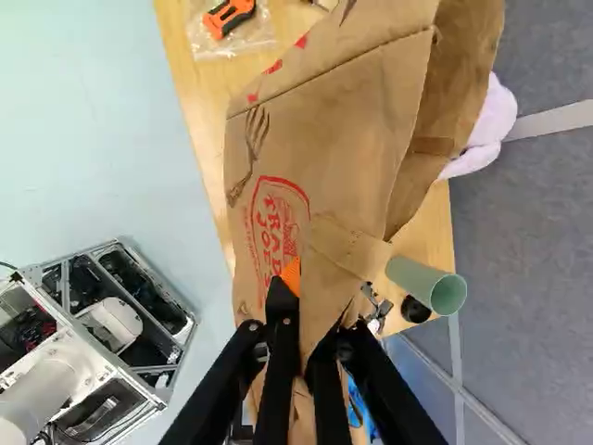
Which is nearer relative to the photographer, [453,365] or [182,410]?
[182,410]

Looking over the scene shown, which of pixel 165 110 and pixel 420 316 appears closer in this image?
pixel 420 316

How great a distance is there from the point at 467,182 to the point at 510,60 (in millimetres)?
263

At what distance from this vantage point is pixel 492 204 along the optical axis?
0.54m

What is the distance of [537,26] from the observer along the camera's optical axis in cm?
36.7

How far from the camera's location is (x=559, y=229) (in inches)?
16.60

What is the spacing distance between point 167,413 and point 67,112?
1.60m

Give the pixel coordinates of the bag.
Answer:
(342, 139)

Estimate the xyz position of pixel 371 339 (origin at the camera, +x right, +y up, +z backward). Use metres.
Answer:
(0.035, -0.056, -0.115)

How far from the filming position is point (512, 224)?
0.50 meters

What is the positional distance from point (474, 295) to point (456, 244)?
0.16 meters

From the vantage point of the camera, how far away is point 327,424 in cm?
8.1

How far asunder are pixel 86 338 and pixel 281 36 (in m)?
0.86

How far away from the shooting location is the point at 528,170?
1.462 feet

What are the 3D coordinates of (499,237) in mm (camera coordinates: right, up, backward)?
(482, -15, -540)

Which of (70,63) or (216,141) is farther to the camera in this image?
(70,63)

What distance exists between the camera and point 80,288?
747 mm

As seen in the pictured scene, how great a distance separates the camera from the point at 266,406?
0.09m
